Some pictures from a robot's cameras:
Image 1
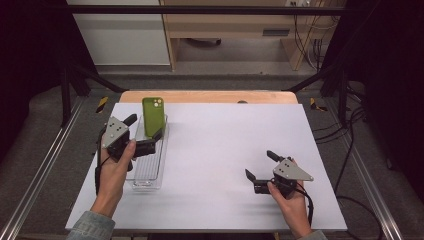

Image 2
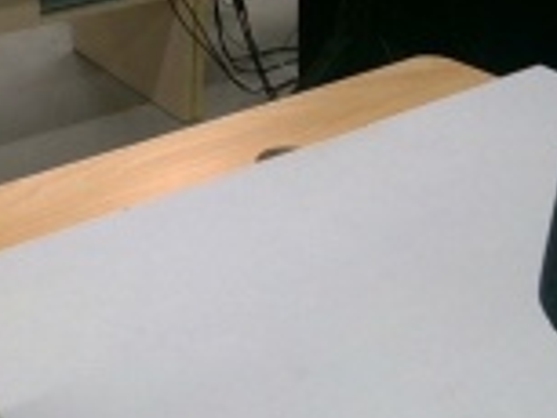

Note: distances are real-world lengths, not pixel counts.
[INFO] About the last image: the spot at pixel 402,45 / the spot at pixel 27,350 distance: 143.9 cm.
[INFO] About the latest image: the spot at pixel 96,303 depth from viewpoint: 40.1 cm.
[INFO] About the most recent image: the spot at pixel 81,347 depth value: 37.4 cm.
